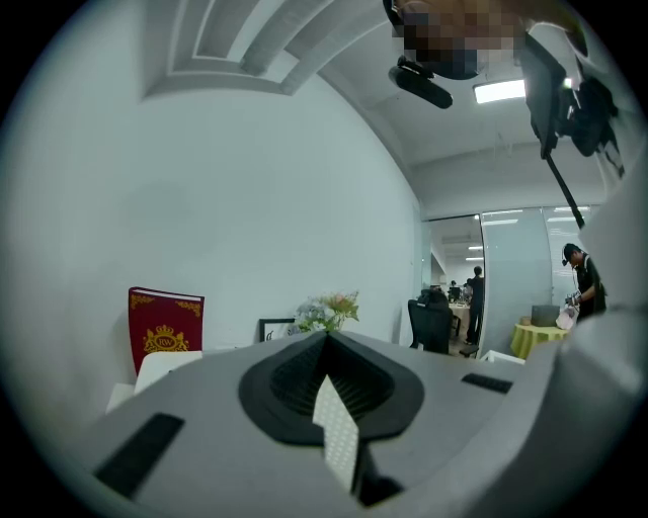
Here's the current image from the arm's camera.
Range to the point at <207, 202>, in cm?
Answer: 36.5cm.
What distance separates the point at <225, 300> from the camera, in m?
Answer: 0.399m.
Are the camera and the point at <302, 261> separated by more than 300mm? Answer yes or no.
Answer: Yes.
